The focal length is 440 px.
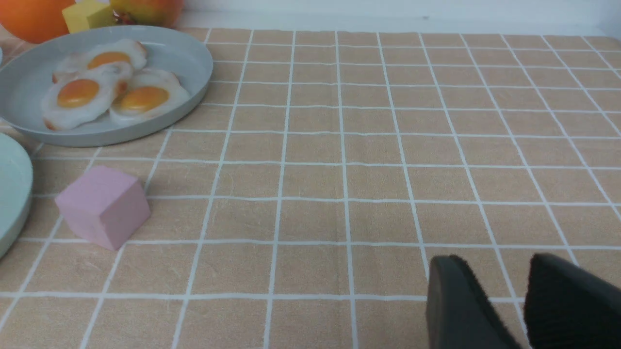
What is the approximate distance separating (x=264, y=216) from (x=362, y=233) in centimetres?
6.7

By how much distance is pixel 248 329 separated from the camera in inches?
9.50

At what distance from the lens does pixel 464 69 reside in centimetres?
45.2

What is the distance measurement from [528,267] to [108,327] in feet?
0.815

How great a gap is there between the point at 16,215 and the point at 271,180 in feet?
0.530

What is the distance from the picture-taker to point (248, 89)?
416 mm

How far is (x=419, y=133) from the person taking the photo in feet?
1.225

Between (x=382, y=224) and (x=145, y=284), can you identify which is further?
(x=382, y=224)

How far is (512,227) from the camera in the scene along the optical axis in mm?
300

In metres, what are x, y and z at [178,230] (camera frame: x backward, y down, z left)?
(-0.291, 0.031, 0.093)

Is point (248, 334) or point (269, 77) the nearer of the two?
point (248, 334)

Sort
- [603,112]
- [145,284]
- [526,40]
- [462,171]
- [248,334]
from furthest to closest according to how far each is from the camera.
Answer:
[526,40] → [603,112] → [462,171] → [145,284] → [248,334]

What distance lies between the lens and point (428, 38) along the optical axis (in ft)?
1.648

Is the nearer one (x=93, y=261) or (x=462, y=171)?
(x=93, y=261)

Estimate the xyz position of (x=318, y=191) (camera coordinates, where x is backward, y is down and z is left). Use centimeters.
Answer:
(-32.0, 0.7, 0.1)

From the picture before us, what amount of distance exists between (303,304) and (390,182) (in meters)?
0.120

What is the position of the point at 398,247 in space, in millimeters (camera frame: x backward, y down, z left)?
(-285, 43, -51)

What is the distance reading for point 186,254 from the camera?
0.276 metres

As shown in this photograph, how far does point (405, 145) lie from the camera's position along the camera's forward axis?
36.1cm

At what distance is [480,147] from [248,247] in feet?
0.676

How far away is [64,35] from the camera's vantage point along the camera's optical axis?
437mm

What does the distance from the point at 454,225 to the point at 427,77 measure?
0.193m

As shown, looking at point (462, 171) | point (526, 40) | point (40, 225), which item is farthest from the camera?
point (526, 40)
